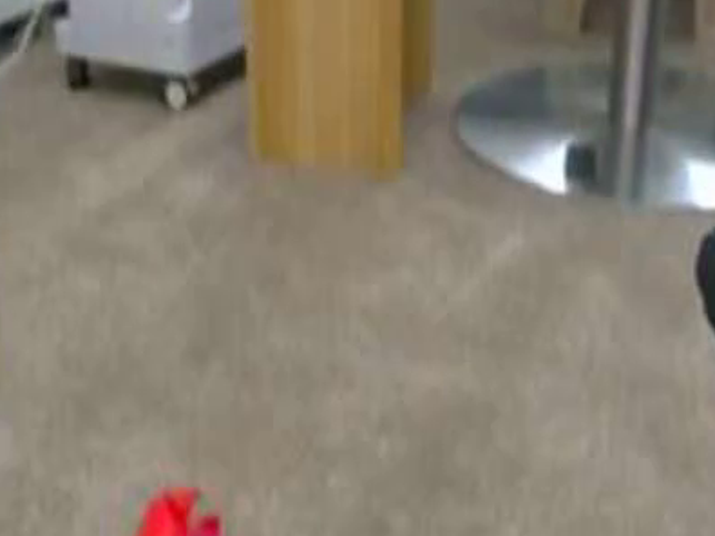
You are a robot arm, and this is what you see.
Query: Which would the camera see as farther away: the surface at <601, 187> or the surface at <185, 51>?
Result: surface at <185, 51>
Query: Camera distance of the surface at <657, 243>, in meters? Just the number.
Result: 1.12
Query: Need the farther of the surface at <634, 75> and the surface at <600, 522> from the camera.
Result: surface at <634, 75>
Query: Looking at this photo, is the surface at <131, 80> farther from the camera than the surface at <44, 397>?
Result: yes
Query: I need the actual distance from the surface at <44, 397> to the surface at <634, 75>, not the on-screen one. Answer in meters. Just the number.
Result: 0.91
